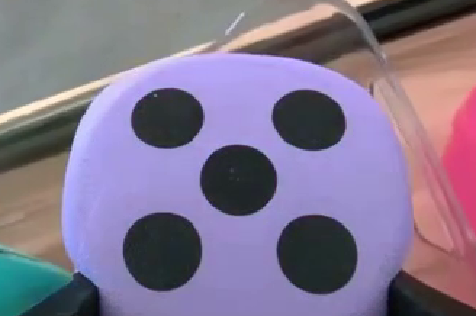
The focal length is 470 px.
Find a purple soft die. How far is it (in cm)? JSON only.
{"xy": [240, 209], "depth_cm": 10.0}
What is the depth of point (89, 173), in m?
0.103
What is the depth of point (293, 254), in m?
0.097
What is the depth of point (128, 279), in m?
0.096
